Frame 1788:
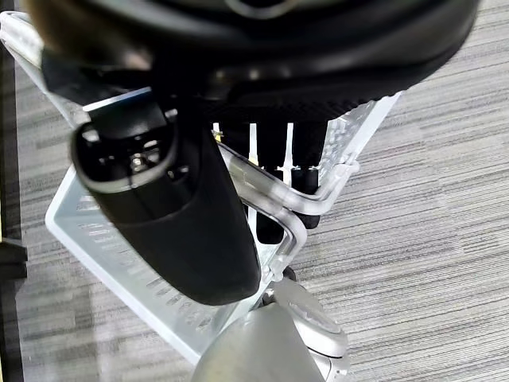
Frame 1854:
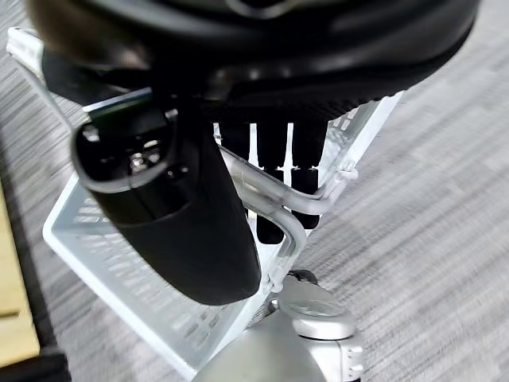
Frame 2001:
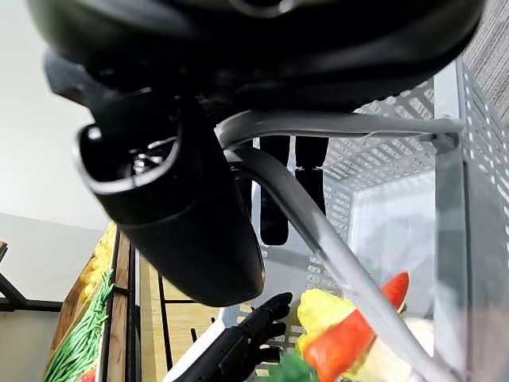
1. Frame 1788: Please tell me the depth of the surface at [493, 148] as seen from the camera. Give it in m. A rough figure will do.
about 0.62 metres
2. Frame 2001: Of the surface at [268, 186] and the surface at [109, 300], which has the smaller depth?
the surface at [268, 186]
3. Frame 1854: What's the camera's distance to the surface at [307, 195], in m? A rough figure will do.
about 0.12 metres
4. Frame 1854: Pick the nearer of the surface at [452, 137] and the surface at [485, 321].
the surface at [485, 321]
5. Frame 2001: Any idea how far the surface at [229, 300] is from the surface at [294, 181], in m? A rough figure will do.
about 0.05 metres
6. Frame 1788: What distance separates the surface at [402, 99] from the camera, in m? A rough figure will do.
about 0.67 metres
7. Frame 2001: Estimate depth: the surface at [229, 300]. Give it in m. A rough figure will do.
about 0.08 metres
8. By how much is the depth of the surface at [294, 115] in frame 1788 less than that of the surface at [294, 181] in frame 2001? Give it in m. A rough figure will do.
0.02 metres
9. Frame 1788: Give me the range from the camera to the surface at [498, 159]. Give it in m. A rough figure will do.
about 0.62 metres
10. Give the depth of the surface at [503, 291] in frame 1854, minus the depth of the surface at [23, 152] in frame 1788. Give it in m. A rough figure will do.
-0.21 metres
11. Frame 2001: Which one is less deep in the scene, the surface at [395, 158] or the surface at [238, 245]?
the surface at [238, 245]
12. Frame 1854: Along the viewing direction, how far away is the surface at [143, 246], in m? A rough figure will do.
about 0.06 metres
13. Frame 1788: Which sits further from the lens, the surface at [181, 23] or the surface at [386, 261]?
the surface at [386, 261]
